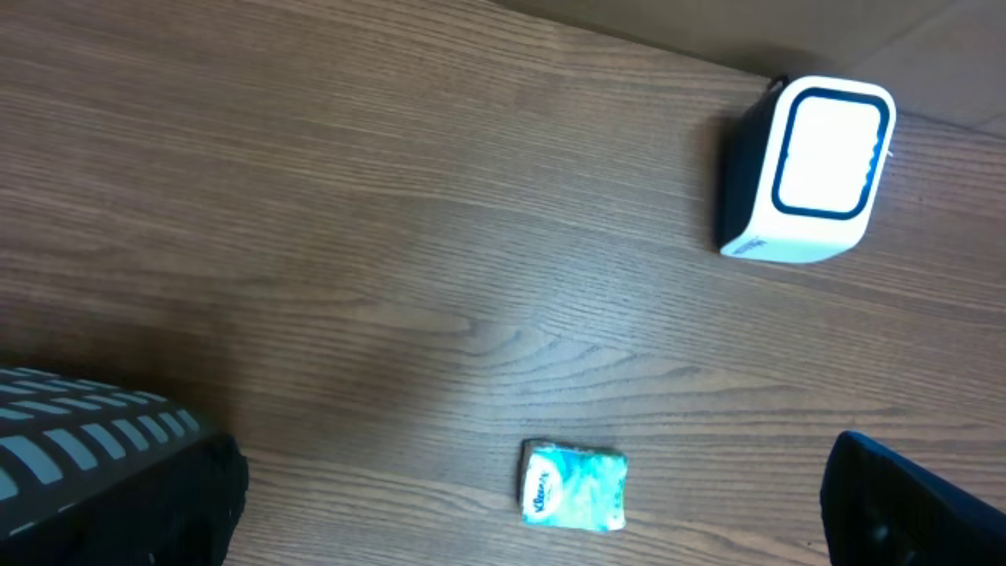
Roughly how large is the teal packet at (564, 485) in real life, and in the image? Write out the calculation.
Physical span ≈ 7.3 cm
Edge pixels: (522, 481), (623, 491)
Span in pixels = √((623 - 522)² + (491 - 481)²) = 101 px
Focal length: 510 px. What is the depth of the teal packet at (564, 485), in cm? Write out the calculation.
Depth = focal length × physical span / span in pixels = 510 × 7.3 / 101 = 36.9 cm
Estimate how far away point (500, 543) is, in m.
0.378
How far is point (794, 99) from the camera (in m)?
0.344
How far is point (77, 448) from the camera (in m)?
0.212
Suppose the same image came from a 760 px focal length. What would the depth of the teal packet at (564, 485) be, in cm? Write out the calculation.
Depth = focal length × physical span / span in pixels = 760 × 7.3 / 101 = 54.9 cm
